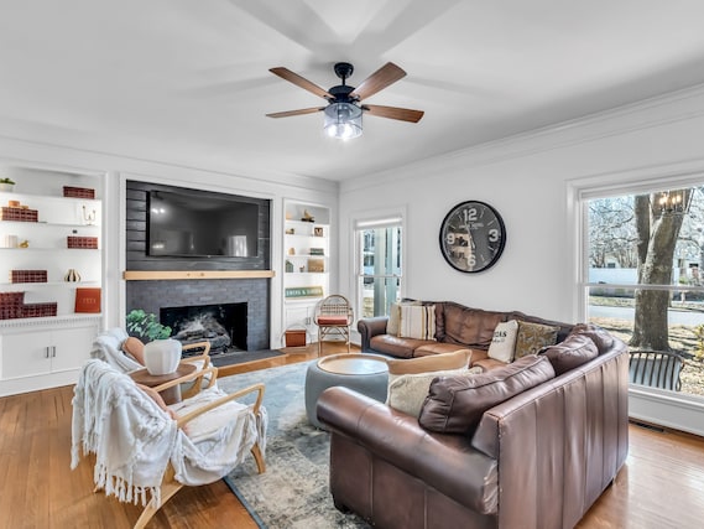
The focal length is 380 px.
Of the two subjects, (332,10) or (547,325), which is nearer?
(332,10)

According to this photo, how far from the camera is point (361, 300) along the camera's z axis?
20.7 ft

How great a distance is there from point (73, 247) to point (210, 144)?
191 cm

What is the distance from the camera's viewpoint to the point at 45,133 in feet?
13.4

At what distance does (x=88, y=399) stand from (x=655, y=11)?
3.73m

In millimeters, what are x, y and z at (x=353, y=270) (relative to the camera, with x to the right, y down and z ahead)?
(28, 101, 6339)

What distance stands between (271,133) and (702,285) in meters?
4.13

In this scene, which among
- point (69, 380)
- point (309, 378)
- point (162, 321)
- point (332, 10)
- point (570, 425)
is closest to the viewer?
point (570, 425)

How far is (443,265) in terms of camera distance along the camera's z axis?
4.89 m

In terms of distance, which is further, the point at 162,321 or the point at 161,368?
the point at 162,321

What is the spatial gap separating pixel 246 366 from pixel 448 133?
3.70m

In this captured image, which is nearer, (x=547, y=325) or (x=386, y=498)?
(x=386, y=498)

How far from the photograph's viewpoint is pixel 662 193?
3216mm

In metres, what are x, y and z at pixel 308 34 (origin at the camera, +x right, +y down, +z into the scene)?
(-0.26, -1.38, 2.31)

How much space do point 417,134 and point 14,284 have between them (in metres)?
4.53

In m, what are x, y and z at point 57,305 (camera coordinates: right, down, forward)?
(-3.30, 0.46, 4.42)

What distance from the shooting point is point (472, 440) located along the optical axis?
146 centimetres

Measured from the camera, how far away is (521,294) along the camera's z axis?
160 inches

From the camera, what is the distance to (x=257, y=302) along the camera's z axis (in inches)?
230

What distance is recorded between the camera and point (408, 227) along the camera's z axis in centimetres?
533

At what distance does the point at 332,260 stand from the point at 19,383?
4.20m

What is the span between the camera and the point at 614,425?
2247 mm

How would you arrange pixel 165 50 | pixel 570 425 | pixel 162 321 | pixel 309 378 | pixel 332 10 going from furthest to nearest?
pixel 162 321, pixel 309 378, pixel 165 50, pixel 332 10, pixel 570 425
